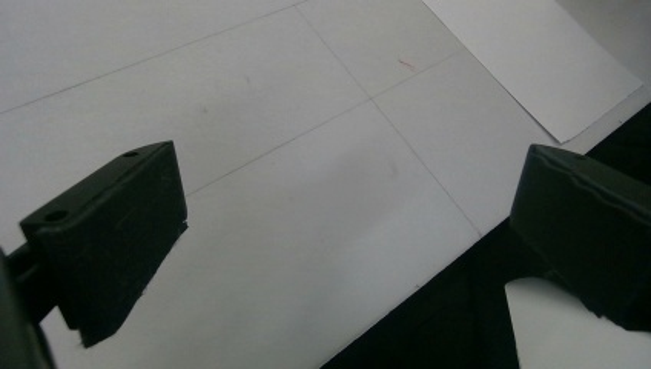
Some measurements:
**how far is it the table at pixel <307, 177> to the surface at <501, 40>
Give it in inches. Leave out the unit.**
7.5

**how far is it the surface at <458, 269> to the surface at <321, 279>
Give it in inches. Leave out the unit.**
3.0

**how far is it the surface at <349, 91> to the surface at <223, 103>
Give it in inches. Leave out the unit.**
3.1

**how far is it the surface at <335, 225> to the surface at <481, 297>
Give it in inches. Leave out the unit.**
3.5

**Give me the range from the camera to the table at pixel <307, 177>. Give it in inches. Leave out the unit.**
7.4

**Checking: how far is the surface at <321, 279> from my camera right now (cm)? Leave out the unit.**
16.8

